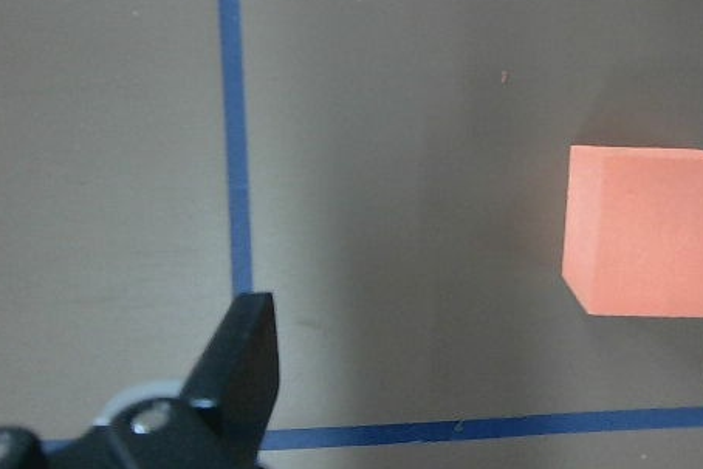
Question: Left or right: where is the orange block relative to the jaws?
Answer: right

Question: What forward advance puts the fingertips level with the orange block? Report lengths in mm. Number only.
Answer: 129

